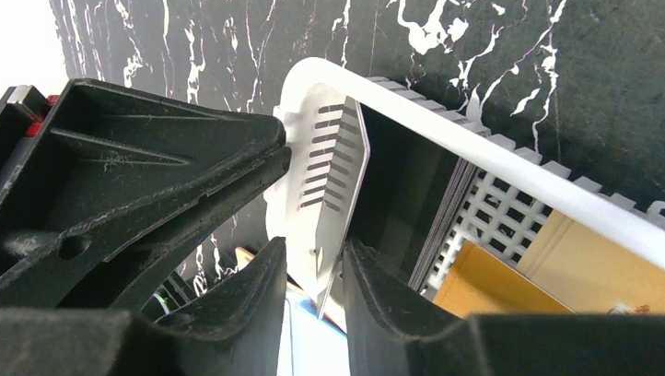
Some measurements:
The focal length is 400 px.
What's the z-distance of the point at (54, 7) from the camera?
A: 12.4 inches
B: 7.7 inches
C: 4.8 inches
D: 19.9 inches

D: 19.9 inches

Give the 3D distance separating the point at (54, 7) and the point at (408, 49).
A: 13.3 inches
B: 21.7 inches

B: 21.7 inches

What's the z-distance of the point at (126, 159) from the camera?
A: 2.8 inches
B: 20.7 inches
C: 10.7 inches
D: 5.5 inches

D: 5.5 inches

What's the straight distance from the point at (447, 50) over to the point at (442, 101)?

0.8 inches

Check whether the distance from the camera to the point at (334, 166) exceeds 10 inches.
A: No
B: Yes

A: No

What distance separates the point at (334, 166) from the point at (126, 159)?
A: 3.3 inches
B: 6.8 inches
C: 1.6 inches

A: 3.3 inches

